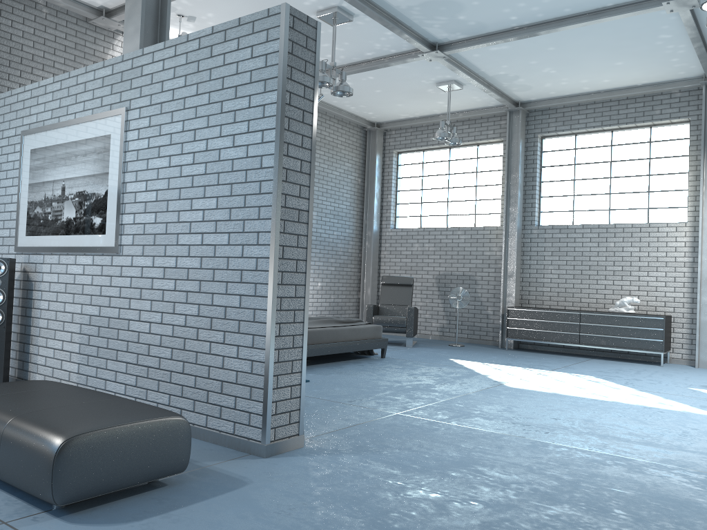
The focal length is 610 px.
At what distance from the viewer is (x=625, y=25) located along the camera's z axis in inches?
273

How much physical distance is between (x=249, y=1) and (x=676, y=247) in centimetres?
664

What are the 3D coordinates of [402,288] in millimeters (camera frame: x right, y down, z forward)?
(819, 395, 10162)

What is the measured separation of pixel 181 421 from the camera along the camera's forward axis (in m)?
2.83

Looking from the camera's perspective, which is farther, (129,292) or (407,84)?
(407,84)

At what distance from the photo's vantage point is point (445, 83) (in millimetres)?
9072

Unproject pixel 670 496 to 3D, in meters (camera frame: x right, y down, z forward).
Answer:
(1.53, 1.12, 2.96)

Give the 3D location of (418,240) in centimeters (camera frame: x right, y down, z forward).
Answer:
(119, -45, 1125)

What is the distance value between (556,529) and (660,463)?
1.41m

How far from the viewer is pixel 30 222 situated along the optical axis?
195 inches

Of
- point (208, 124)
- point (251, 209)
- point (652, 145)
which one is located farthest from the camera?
point (652, 145)

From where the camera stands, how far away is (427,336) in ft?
36.2

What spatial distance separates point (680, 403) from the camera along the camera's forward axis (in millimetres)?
5525

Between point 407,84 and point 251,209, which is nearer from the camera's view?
point 251,209

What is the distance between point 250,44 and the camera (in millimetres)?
3539

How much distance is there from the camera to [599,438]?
4.07 m

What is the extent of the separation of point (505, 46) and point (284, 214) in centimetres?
544

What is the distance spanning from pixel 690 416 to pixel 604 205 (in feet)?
17.0

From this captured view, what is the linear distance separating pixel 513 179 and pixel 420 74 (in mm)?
2423

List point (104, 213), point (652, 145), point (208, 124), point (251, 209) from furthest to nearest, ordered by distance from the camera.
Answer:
point (652, 145)
point (104, 213)
point (208, 124)
point (251, 209)

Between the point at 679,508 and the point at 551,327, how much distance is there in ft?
21.6

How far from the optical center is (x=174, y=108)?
3932 mm

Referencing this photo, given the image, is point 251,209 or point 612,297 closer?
point 251,209
